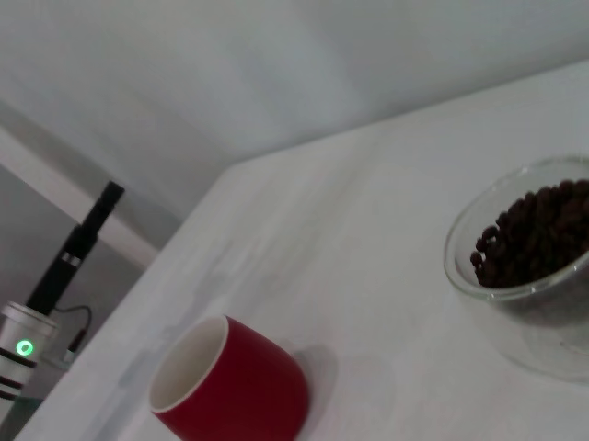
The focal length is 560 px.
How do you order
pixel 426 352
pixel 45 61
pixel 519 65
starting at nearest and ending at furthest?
pixel 426 352
pixel 519 65
pixel 45 61

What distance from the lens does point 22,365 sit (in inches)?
22.16

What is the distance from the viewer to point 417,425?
12.77 inches

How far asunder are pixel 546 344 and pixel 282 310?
0.898 feet

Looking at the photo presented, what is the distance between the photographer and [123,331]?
79.5 cm

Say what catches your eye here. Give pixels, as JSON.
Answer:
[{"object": "glass", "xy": [525, 308]}]

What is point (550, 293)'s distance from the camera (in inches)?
9.28

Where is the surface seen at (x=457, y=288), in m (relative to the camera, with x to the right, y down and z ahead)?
(0.076, 0.032, 0.270)

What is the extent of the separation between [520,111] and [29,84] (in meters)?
1.011

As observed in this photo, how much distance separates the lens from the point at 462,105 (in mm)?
547

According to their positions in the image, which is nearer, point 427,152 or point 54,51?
point 427,152

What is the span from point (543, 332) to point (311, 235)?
324 millimetres

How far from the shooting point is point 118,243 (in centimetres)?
155.6

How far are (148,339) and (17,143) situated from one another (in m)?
0.990

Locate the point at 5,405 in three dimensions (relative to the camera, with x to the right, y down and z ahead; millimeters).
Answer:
(-288, 180, 548)

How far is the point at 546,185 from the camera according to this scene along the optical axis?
0.288 meters

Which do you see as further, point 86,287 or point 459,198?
point 86,287

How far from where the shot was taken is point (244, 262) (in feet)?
2.164
